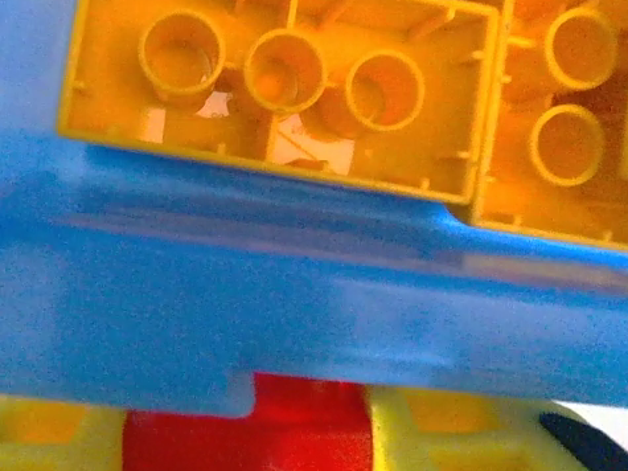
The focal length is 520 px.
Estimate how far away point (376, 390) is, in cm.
7.0
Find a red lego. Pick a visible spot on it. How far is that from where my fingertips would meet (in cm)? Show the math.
Where the fingertips would meet: at (247, 363), depth ≈ 9.4 cm
Red lego: at (250, 450), depth ≈ 6.8 cm
Forward = object depth - fingertip depth = 6.8 - 9.4 = -2.6 cm
Right of the fingertips ≈ 0.0 cm
Down from the fingertips ≈ 0.2 cm
Straight-line distance = √(forward² + right² + down²) = √((-2.6)² + 0.0² + 0.2²) = 2.6 cm
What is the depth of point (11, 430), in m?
0.068
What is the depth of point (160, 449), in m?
0.068
